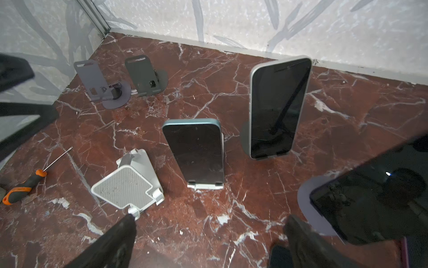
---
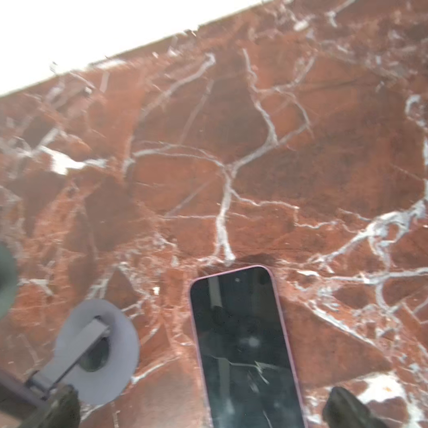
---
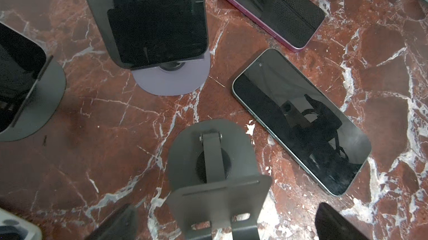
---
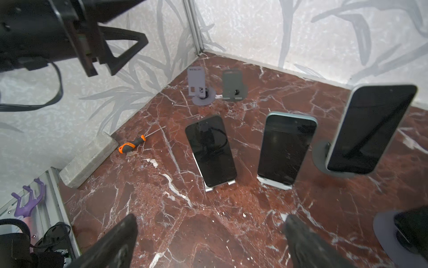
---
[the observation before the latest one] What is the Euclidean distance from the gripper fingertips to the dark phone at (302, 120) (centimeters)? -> 13.1
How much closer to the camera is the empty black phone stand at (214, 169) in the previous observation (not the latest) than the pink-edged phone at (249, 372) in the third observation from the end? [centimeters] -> 5.3
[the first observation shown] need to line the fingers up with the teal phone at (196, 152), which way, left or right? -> left
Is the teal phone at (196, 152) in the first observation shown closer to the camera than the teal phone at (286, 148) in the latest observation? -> yes
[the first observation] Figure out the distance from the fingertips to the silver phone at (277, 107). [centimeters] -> 16.4
